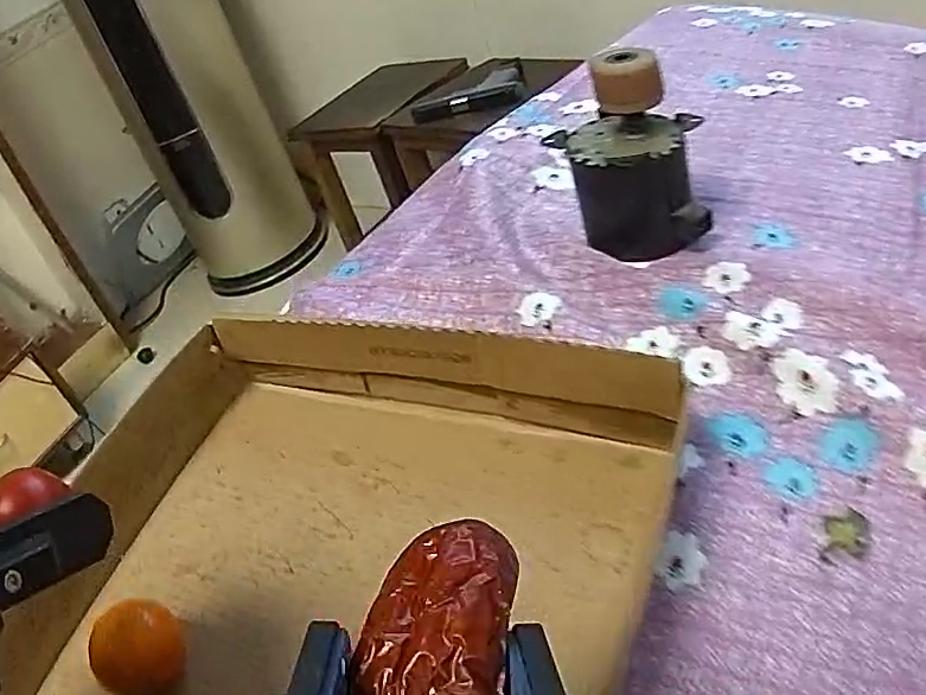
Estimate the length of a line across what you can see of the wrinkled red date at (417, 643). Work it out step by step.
Physical size ≈ 2.3 cm
Edge pixels: (360, 638), (504, 652)
Size in the image = sqrt((504 - 360)^2 + (652 - 638)^2) = 145 px
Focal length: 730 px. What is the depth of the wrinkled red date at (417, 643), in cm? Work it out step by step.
Distance = focal length * physical size / size in the image = 730 * 2.3 / 145 = 11.6 cm
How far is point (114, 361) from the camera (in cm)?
193.9
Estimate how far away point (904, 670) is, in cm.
16.8
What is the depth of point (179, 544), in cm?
27.3
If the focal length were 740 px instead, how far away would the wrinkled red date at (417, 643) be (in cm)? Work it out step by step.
Distance = focal length * physical size / size in the image = 740 * 2.3 / 145 = 11.7 cm
